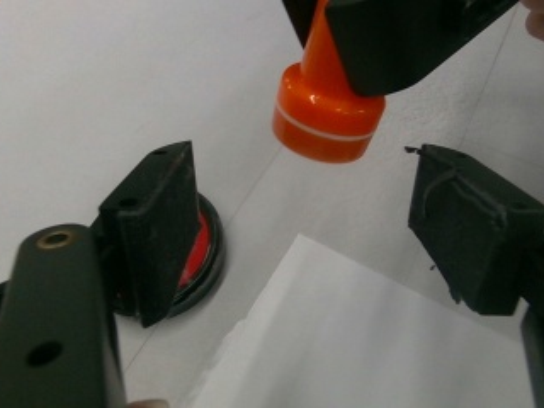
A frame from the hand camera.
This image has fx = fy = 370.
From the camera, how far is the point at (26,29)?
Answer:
30 centimetres
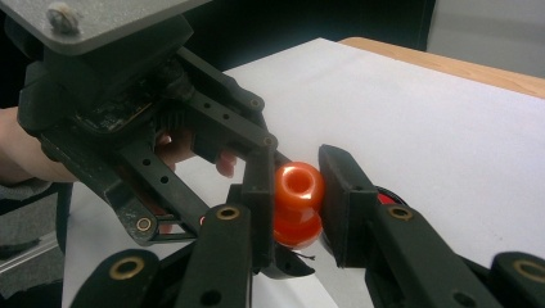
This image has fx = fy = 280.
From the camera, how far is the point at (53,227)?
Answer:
125 centimetres
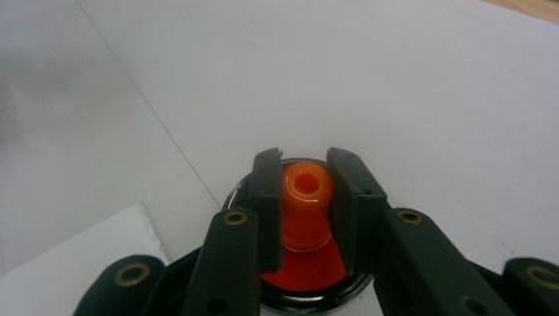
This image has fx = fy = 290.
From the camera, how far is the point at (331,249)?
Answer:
10 centimetres
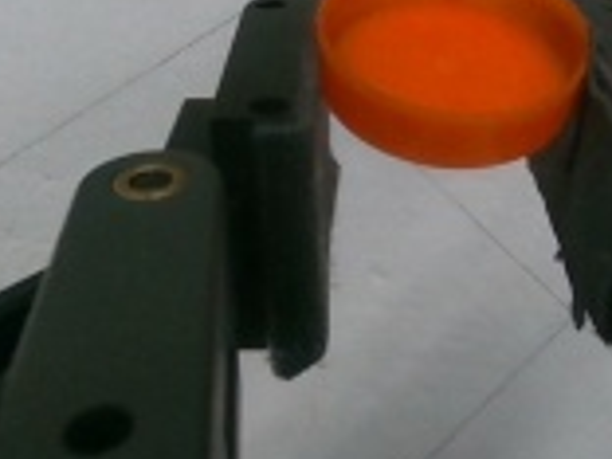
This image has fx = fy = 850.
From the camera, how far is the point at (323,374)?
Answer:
15 centimetres
